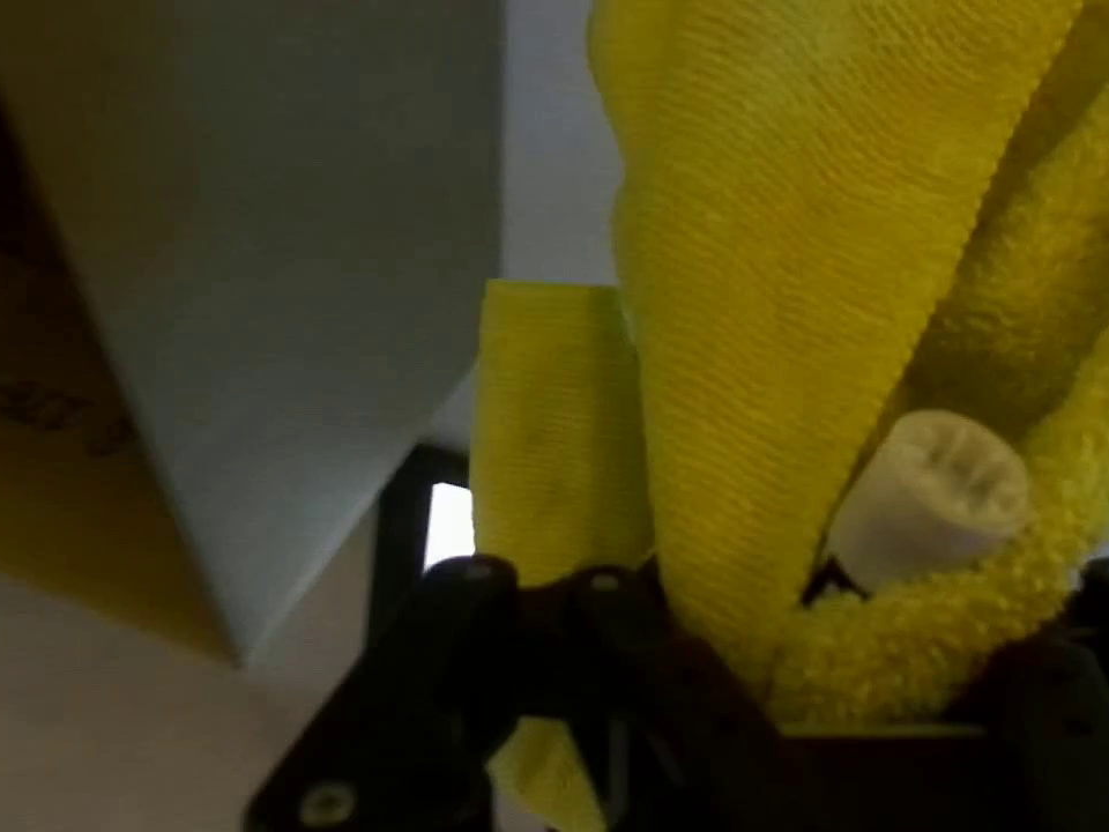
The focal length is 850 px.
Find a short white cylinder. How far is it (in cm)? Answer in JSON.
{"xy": [929, 498], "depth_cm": 11.3}
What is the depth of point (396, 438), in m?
0.407
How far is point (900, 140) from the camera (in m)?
0.125
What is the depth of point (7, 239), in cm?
53.3
